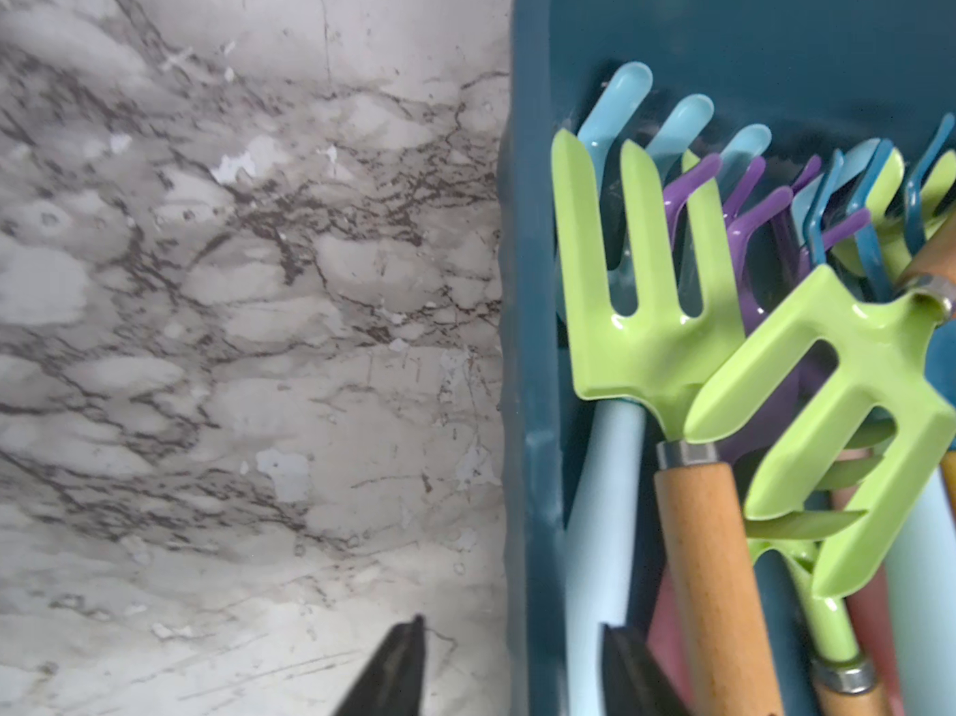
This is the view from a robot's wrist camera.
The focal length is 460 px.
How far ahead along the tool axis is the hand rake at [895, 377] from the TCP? Roughly 6.0 cm.
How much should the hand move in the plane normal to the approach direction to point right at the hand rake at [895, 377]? 11.5 cm to the right / 2.8 cm up.
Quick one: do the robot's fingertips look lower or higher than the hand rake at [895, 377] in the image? Lower.
